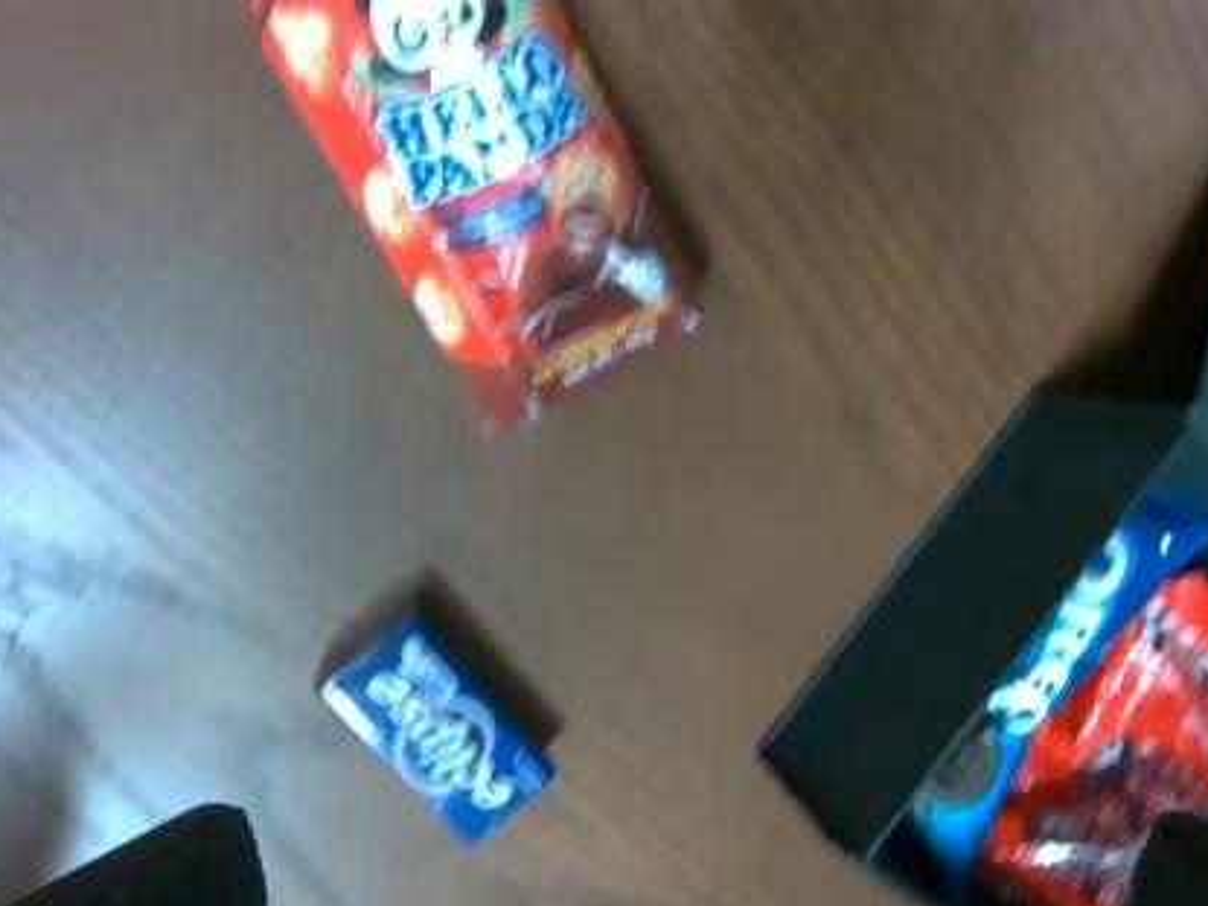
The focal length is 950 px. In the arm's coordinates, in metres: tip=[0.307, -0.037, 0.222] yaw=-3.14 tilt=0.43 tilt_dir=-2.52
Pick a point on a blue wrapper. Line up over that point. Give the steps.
Blue wrapper: pixel (420, 712)
Going straight down, the gripper lands at: (435, 486)
Offset right in the image ≈ -0.010 m
Offset up in the image ≈ -0.069 m
Image right, in the arm's axes = (cos(yaw), sin(yaw)) = (cos(-3.14), sin(-3.14)) = (-1.000, -0.002)
Image up, in the arm's axes = (-sin(yaw), cos(yaw)) = (0.002, -1.000)
Move = offset right * image right + offset up * image up = -0.010 * (-1.000, -0.002) + (-0.069) * (0.002, -1.000) = (0.010, 0.069) m
Target = tip + move = (0.307, -0.037) + (0.010, 0.069) = (0.317, 0.032) m
Distance to move = sqrt(0.010^2 + 0.069^2) = 0.070 m
Lined up to begin with (within 0.02 m)? 0.070 >= 0.02, so no
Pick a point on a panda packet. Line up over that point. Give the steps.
Panda packet: pixel (452, 103)
Going straight down, the gripper lands at: (435, 486)
Offset right in the image ≈ 0.004 m
Offset up in the image ≈ 0.109 m
Image right, in the arm's axes = (cos(yaw), sin(yaw)) = (cos(-3.14), sin(-3.14)) = (-1.000, -0.002)
Image up, in the arm's axes = (-sin(yaw), cos(yaw)) = (0.002, -1.000)
Move = offset right * image right + offset up * image up = 0.004 * (-1.000, -0.002) + 0.109 * (0.002, -1.000) = (-0.004, -0.109) m
Target = tip + move = (0.307, -0.037) + (-0.004, -0.109) = (0.303, -0.146) m
Distance to move = sqrt((-0.004)^2 + (-0.109)^2) = 0.109 m
Lined up to begin with (within 0.02 m)? 0.109 >= 0.02, so no
